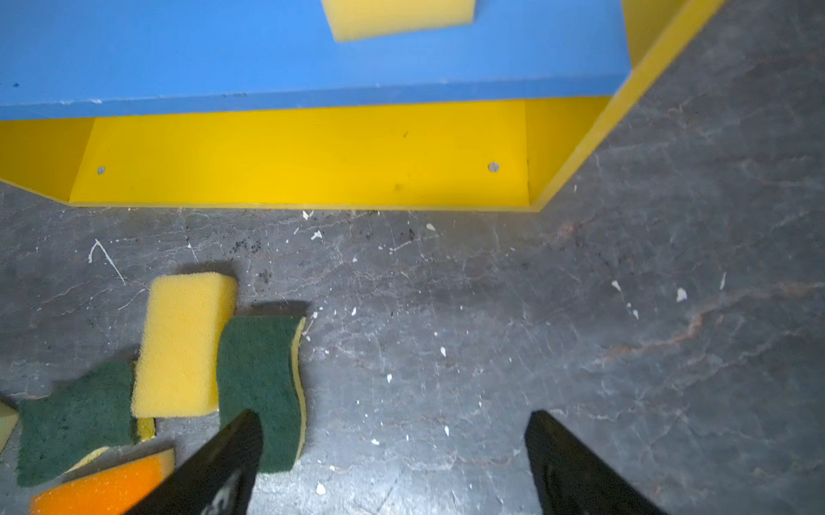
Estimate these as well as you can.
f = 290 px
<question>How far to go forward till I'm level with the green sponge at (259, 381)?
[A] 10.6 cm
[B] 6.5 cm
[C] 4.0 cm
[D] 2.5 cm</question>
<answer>A</answer>
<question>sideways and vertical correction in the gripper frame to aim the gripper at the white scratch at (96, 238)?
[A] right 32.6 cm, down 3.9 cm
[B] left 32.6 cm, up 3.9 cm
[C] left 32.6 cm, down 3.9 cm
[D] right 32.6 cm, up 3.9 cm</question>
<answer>C</answer>
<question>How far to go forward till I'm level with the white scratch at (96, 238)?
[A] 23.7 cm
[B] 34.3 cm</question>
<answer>A</answer>
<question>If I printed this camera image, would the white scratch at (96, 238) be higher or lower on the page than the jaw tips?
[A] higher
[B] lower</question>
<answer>A</answer>
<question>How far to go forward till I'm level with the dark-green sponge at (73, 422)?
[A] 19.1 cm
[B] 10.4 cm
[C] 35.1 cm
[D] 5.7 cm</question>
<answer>B</answer>
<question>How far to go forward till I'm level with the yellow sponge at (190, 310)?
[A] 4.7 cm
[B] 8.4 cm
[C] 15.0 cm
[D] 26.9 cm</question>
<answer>C</answer>
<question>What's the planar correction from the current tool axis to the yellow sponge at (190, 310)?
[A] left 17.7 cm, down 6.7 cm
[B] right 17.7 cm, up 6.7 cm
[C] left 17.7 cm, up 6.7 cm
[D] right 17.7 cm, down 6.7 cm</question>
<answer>A</answer>
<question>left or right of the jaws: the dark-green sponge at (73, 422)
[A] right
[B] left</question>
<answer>B</answer>
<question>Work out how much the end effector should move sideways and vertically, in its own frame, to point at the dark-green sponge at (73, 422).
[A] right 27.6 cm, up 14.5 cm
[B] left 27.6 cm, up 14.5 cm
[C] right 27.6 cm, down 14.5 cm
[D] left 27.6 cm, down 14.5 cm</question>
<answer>D</answer>
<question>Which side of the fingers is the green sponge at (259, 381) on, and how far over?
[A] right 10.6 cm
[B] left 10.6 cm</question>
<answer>B</answer>
